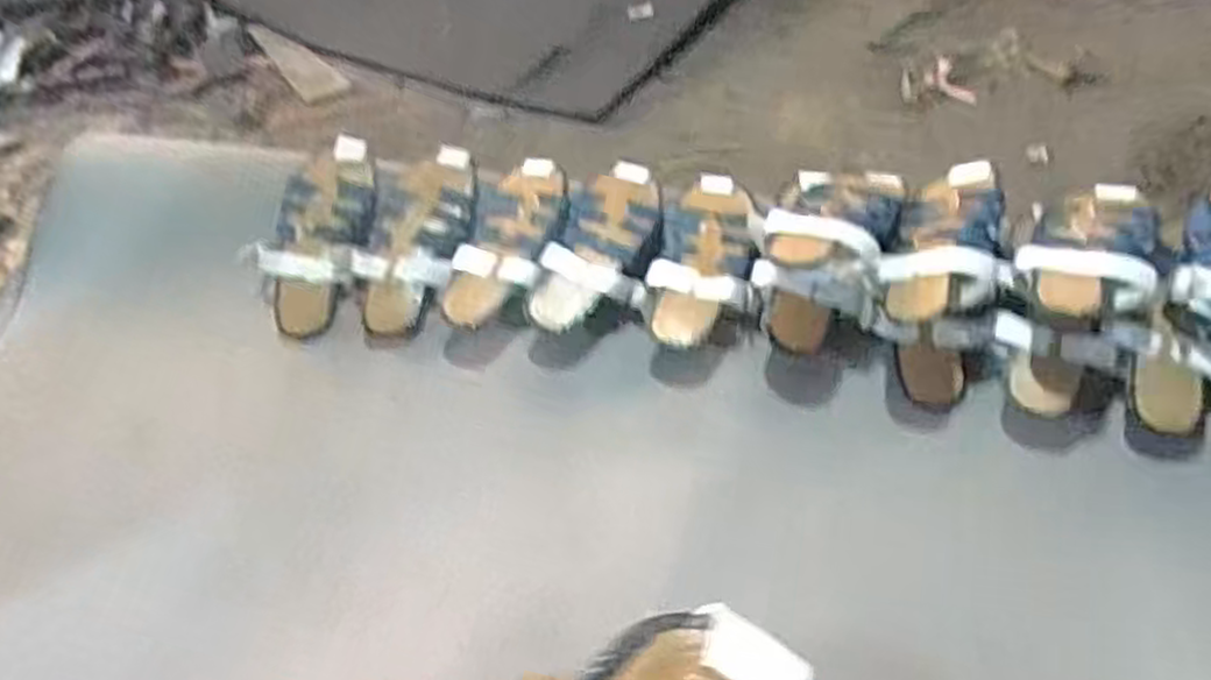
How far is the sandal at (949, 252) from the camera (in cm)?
80.1
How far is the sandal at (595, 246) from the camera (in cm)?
90.5
